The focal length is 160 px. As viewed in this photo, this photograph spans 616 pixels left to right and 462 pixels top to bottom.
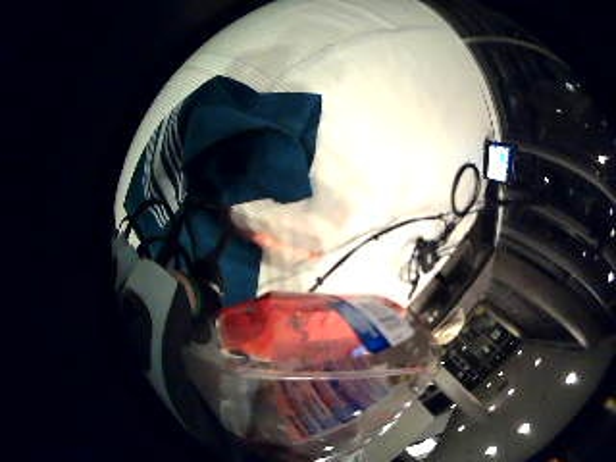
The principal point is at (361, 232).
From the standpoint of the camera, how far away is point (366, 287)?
310 mm

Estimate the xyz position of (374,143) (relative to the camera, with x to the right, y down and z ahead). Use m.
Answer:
(0.019, -0.132, 0.208)

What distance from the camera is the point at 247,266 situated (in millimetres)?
167

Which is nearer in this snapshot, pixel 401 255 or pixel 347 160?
pixel 347 160

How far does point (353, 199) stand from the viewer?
0.760 feet

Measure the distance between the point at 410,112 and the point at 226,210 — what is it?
0.32 m

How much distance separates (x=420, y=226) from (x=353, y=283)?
17.7cm

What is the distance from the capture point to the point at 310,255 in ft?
0.76

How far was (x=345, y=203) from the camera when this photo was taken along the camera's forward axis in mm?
229

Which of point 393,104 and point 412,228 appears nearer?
point 393,104

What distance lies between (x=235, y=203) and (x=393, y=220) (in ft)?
0.80

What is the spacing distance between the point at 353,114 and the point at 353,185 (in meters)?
0.10

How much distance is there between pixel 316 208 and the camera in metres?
0.21

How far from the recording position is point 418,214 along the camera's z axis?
0.30m

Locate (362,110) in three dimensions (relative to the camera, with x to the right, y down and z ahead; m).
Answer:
(0.002, -0.173, 0.179)

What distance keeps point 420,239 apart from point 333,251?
181 mm

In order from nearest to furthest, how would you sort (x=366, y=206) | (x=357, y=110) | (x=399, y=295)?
(x=357, y=110)
(x=366, y=206)
(x=399, y=295)

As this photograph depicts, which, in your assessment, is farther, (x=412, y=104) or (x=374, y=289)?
(x=374, y=289)

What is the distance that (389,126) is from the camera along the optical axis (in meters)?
0.20

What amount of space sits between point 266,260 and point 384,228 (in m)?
0.20

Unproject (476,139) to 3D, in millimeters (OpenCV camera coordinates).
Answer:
(297, -241, 287)

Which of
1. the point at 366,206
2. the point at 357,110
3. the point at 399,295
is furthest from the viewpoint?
the point at 399,295

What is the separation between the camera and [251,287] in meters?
0.18
